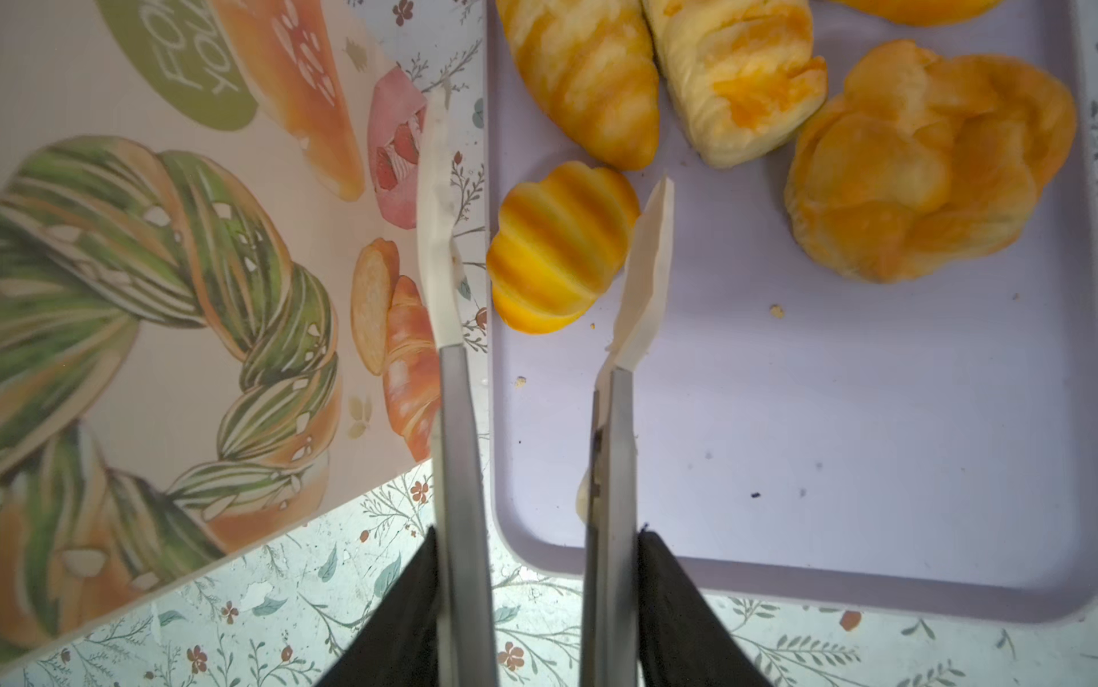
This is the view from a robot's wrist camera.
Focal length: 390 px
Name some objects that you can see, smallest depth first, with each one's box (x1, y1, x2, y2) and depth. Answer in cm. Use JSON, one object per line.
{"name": "bread print paper bag", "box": [0, 0, 439, 671], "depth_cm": 10.5}
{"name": "golden brown bread", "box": [785, 41, 1077, 282], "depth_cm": 14.3}
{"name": "golden brown bread", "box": [645, 0, 828, 168], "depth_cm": 16.4}
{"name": "light purple tray", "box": [488, 0, 1098, 623], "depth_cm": 17.9}
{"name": "golden brown bread", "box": [486, 161, 640, 334], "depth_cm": 17.9}
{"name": "golden brown bread", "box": [497, 0, 659, 169], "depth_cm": 18.4}

